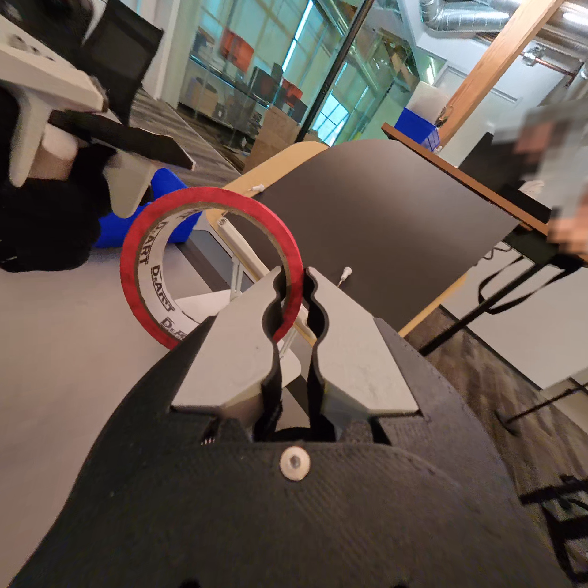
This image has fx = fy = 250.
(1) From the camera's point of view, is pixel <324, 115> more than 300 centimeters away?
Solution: yes
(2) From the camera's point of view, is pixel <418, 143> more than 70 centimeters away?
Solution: yes
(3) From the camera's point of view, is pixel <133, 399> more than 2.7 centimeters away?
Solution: yes
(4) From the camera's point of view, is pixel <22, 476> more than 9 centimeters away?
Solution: yes
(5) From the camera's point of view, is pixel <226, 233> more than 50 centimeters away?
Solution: no
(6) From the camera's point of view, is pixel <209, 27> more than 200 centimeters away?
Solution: yes
